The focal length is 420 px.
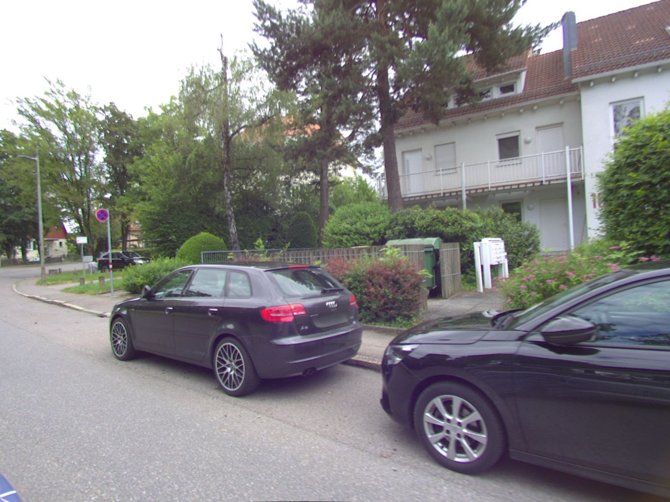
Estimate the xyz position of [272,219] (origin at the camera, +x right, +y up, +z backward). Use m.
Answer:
(-3.92, 1.92, -25.82)

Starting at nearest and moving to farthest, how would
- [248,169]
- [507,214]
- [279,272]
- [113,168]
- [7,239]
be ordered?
[279,272], [507,214], [248,169], [113,168], [7,239]

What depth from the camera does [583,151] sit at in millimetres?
16754

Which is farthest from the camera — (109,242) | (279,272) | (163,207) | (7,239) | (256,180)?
(109,242)

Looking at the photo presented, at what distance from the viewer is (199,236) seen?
16335 millimetres

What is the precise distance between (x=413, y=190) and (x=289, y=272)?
1461 cm

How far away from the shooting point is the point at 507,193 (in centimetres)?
1803

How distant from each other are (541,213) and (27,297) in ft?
68.5

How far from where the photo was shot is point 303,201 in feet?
102

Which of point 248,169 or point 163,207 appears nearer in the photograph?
point 163,207

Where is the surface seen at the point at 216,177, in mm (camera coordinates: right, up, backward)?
(-5732, 3440, -19745)

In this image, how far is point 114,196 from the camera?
1558 inches

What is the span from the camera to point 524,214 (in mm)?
17784

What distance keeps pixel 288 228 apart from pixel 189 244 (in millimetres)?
11721

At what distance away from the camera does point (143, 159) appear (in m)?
33.1

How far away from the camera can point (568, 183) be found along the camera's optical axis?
51.5 feet

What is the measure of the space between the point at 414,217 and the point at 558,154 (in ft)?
29.0

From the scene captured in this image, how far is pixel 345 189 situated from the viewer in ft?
117

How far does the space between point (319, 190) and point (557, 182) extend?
1542 centimetres

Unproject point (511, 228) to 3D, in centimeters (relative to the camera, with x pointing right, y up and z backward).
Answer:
(558, 70, -1371)

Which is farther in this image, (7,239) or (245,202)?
(7,239)

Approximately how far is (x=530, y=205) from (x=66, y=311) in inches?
669
